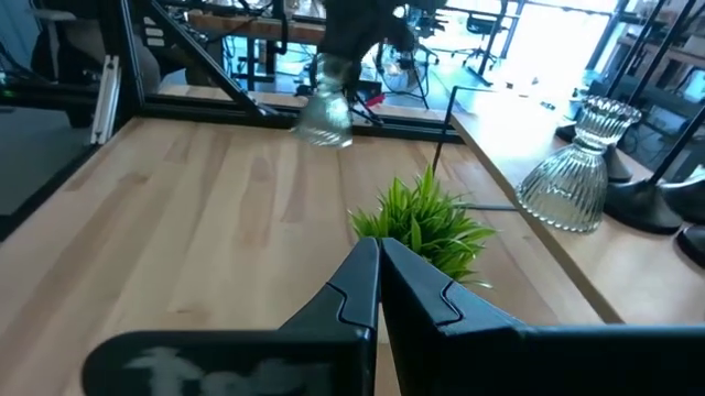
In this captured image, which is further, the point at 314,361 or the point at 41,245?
the point at 41,245

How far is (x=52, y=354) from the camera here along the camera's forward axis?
28.9 cm

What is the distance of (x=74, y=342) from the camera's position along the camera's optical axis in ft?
0.981

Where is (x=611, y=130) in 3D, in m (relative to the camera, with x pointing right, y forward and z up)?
(0.189, 0.257, 0.047)

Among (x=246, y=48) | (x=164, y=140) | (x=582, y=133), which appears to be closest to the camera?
(x=582, y=133)

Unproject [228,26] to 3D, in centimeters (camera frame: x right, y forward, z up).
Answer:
(-52.3, 152.3, 72.1)

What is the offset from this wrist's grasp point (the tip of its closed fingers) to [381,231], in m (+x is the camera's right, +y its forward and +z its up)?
(0.014, 0.180, -0.010)

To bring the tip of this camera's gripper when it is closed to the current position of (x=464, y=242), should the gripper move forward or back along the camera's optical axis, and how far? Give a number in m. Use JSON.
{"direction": "forward", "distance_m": 0.162}

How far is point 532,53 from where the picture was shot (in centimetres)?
412.3

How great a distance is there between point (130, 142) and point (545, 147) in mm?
608

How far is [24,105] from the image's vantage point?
62.9 centimetres

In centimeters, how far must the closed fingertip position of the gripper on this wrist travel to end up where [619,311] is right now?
19.3

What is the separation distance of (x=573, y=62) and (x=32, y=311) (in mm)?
4794

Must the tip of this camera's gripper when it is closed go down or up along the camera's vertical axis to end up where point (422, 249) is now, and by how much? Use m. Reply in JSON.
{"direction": "down", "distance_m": 0.022}

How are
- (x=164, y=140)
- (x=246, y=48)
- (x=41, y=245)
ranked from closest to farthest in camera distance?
(x=41, y=245) → (x=164, y=140) → (x=246, y=48)

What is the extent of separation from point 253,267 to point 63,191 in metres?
0.282

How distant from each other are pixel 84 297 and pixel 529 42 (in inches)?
189.12

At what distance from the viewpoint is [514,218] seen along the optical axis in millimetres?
552

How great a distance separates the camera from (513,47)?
423.5 cm

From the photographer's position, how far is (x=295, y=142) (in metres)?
0.657

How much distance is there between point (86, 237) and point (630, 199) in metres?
0.545

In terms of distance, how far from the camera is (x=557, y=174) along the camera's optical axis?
0.938ft

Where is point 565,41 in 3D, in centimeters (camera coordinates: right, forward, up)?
(235.3, 390.2, 169.8)

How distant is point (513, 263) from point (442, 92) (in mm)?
3455

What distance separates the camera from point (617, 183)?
0.355 m

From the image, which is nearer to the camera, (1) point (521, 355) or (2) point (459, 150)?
(1) point (521, 355)

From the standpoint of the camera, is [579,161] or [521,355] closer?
[521,355]
